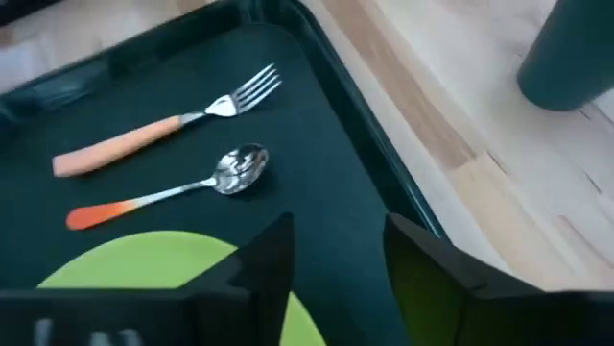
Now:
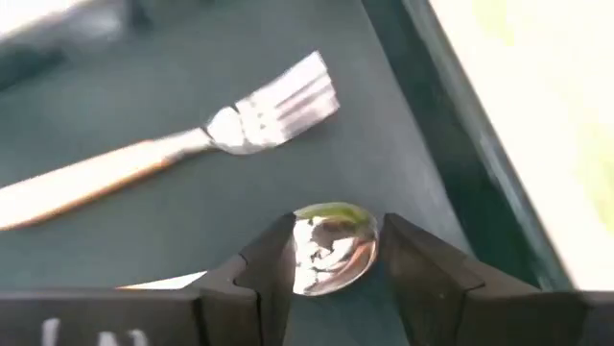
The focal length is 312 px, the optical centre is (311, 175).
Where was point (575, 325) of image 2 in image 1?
on the gripper
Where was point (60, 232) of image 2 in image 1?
[115, 171]
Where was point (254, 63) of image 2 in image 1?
[237, 73]
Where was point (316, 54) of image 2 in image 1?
[273, 64]
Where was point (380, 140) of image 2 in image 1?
[306, 106]
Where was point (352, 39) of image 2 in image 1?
[290, 59]
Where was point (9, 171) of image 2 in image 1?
[77, 140]
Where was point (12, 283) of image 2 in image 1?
[82, 203]
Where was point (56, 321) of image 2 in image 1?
on the gripper
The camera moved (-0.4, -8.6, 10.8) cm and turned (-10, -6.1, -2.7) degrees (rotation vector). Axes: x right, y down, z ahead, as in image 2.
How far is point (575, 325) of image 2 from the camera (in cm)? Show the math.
Same point in image 1: it moves with the camera, so can't triangulate
Depth ≈ 3.7 cm
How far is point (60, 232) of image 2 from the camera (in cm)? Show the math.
Same point in image 1: (115, 171)
Lens distortion: small
Without the rotation = (115, 171) rotated by (10, 6.1, 2.7) degrees = (157, 109)
Shift in y = 109 - 232 = -123 px
Pixels from centre = 109 - 175 = -66 px
Depth = (focal length · move down - pixels from centre · move ahead) / shift = (312 · (-8.6) - (-66) · 10.8) / (-123) = (-2683.2 - (-712.8)) / (-123) = -1970.4 / (-123) = 16.0 cm
